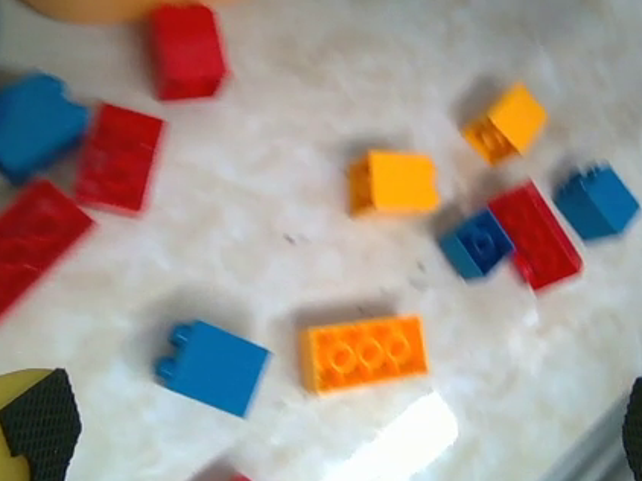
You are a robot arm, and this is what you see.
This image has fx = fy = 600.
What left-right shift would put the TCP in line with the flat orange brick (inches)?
right by 0.3
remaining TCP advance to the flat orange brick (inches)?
6.7
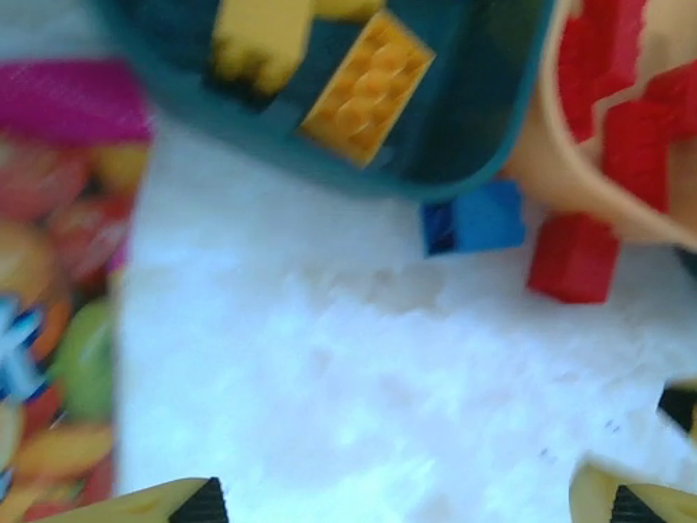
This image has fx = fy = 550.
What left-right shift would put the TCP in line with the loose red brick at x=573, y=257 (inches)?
right by 3.2
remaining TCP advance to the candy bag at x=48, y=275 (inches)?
3.4
